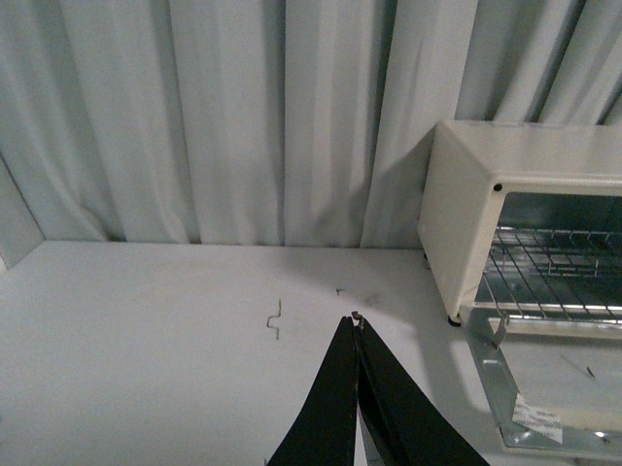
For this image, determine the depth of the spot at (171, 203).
57 centimetres
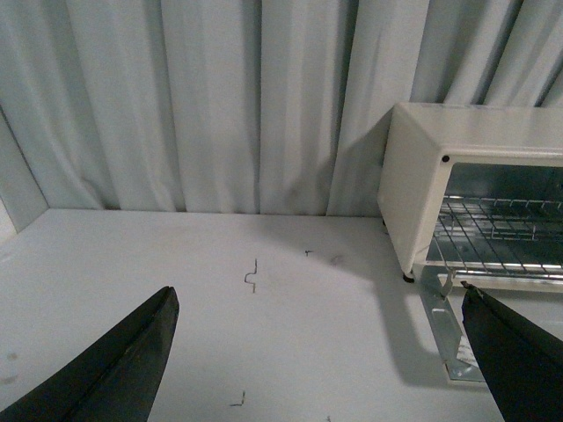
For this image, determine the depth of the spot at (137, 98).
50 centimetres
